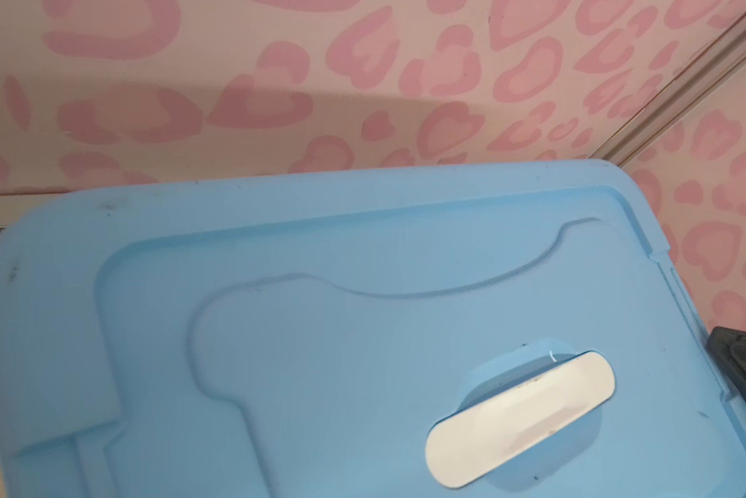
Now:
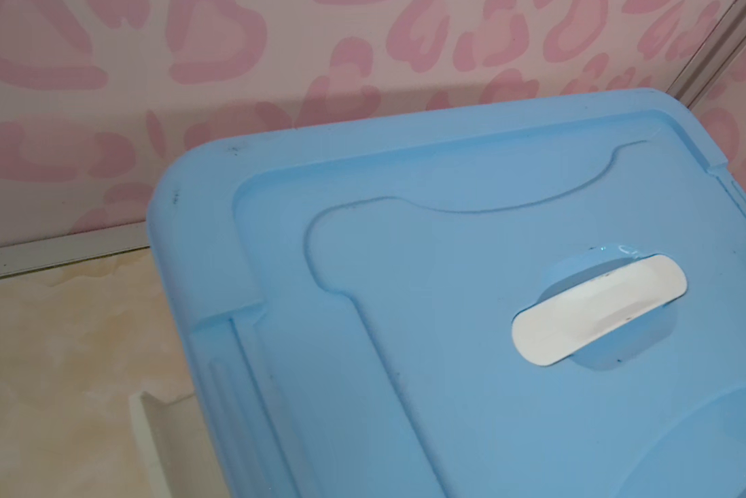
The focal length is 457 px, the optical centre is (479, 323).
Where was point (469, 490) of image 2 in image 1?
out of view
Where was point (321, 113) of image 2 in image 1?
[240, 112]
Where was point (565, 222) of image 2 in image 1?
[493, 316]
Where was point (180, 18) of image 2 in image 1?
out of view
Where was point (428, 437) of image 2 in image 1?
out of view
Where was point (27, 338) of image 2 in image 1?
out of view
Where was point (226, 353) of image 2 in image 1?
[62, 484]
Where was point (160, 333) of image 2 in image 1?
out of view
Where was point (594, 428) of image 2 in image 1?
out of view
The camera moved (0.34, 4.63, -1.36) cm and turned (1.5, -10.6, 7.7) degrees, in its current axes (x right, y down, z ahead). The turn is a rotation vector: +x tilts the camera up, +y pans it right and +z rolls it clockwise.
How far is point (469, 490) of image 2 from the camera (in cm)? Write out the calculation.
In image 1: out of view, so can't triangulate
Estimated depth ≈ 15.5 cm
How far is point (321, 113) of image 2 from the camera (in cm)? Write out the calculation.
In image 1: (240, 112)
Lens distortion: small, but non-square pixels can throw off triangulation
Estimated depth ≈ 36.3 cm
